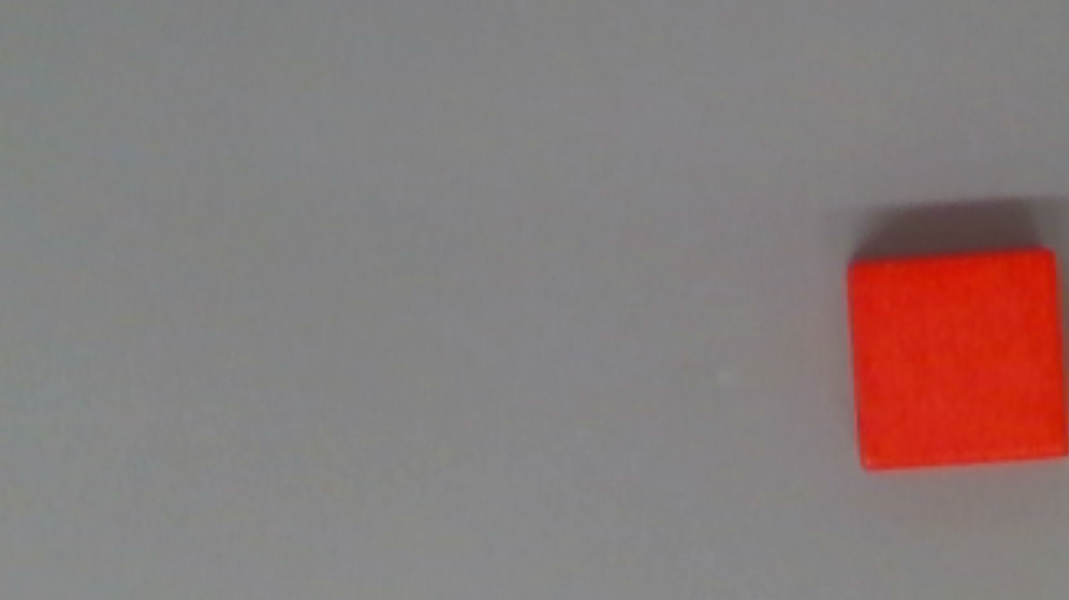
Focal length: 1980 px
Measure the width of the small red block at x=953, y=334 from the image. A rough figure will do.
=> 4 centimeters
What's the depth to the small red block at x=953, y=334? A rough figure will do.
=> 42 centimeters
